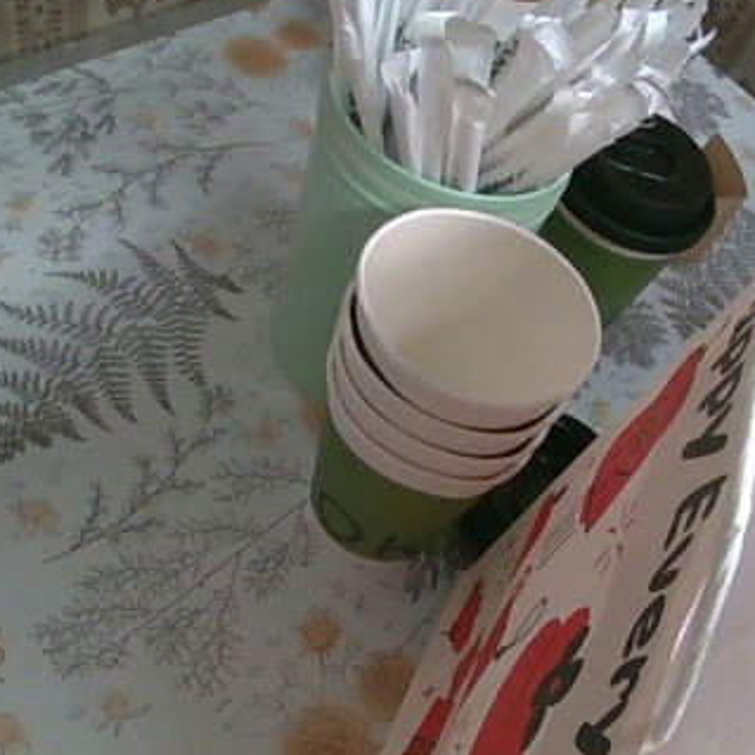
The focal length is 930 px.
Take the cup as the reference point: in the frame, is the gift bag at (557, 670) up or down from it? Return JSON. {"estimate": "down"}
Is the width of the cup shorter than 20 cm? Return JSON. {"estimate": true}
The gift bag at (557, 670) is where the cup needs to go. Does it have to move closer to the camera or farther from the camera? Return JSON. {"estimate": "closer"}
